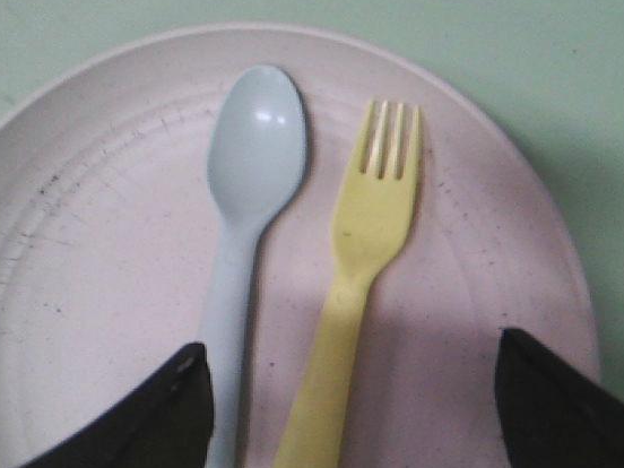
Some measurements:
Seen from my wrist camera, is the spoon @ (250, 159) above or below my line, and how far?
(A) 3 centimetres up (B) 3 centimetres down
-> (A) 3 centimetres up
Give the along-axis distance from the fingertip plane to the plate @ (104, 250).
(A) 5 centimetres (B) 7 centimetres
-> (B) 7 centimetres
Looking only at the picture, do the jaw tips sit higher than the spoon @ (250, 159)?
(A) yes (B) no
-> (B) no
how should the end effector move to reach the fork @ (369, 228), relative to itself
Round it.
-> 0 centimetres right, 1 centimetre up, 7 centimetres forward.
